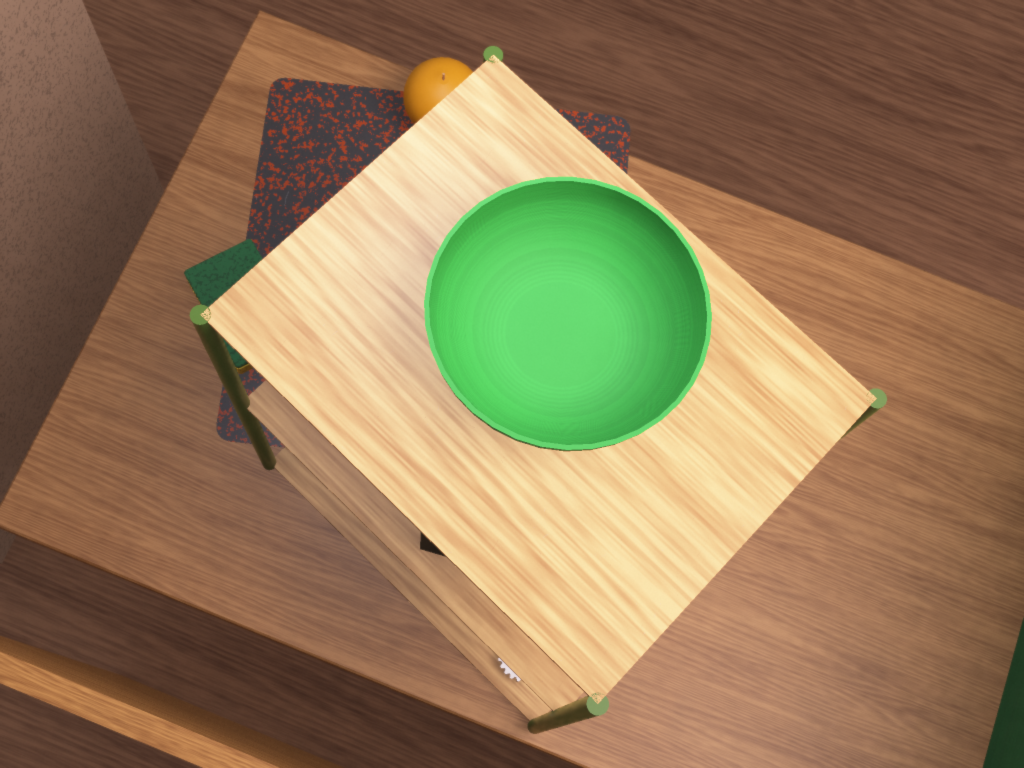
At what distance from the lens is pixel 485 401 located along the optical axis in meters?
0.806

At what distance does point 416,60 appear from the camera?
226.5 cm

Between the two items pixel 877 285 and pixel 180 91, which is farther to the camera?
pixel 180 91

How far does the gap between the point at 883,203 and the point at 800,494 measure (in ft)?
3.715

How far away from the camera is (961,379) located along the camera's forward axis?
130.6 centimetres

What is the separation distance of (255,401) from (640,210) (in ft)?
1.211

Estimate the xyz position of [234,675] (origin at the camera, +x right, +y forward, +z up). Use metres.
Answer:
(-0.411, 1.958, -0.432)

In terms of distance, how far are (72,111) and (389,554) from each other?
30.13 inches

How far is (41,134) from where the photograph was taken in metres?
1.560

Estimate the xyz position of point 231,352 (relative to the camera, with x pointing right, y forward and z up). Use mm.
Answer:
(-262, 1233, 29)

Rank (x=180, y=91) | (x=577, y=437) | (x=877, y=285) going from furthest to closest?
(x=180, y=91)
(x=877, y=285)
(x=577, y=437)

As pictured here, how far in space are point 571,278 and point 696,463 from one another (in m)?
0.143

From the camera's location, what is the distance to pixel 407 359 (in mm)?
832

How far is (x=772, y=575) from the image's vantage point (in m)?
1.237

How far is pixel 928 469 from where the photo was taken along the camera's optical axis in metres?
1.278

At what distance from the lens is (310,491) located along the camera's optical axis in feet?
4.011

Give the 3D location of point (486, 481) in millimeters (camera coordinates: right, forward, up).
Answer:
(-16, 813, -60)

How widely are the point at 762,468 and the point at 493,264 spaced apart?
0.213 metres

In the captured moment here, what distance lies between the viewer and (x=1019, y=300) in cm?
222.0

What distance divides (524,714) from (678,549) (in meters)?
0.428

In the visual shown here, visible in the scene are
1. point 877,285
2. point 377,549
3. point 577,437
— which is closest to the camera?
point 577,437

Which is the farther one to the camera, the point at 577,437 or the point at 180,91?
the point at 180,91
